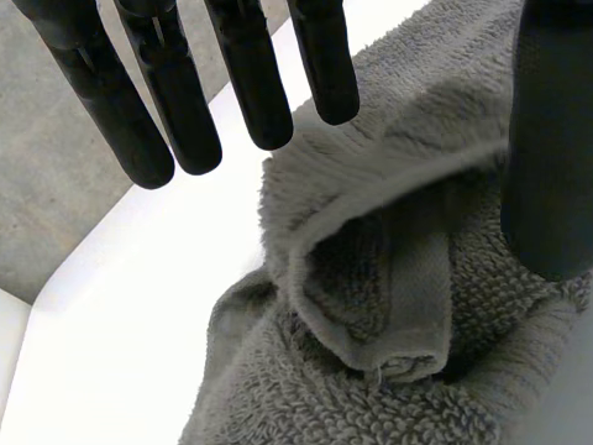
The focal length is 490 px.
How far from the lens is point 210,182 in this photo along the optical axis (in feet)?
1.387

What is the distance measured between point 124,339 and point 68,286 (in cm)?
20.6

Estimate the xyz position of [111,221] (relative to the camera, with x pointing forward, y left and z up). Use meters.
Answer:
(0.553, 0.210, 0.001)

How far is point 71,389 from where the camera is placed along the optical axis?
0.356 metres

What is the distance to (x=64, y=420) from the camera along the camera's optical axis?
33.2 cm

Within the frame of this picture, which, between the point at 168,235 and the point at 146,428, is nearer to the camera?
the point at 146,428

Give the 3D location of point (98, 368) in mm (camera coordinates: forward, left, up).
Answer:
(347, 141, -104)

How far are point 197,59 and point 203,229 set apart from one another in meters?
0.276

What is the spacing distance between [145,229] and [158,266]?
0.289 ft

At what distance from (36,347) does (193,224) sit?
216mm

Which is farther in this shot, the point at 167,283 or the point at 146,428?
the point at 167,283

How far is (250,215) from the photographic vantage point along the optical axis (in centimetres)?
33.3

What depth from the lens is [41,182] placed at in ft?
1.814

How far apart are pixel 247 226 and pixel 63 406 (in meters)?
0.187

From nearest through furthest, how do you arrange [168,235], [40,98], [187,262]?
[187,262] → [168,235] → [40,98]

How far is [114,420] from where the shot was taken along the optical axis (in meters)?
0.290

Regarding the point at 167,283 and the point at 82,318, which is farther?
the point at 82,318

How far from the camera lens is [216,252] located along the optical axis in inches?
13.12

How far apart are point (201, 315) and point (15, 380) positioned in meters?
0.268

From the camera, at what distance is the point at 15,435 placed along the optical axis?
14.76 inches

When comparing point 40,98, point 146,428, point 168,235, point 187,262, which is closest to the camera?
point 146,428

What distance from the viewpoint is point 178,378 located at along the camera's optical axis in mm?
274

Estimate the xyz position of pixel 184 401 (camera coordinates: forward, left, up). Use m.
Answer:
(0.256, 0.059, -0.094)
